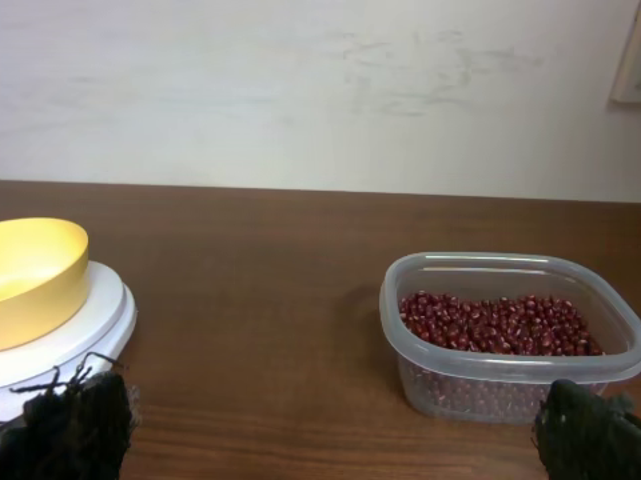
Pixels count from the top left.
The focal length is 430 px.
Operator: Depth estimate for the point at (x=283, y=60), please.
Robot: 55cm
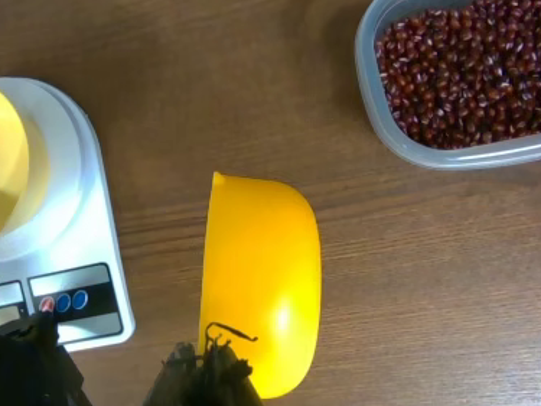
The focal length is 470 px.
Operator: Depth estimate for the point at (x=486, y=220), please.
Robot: 34cm
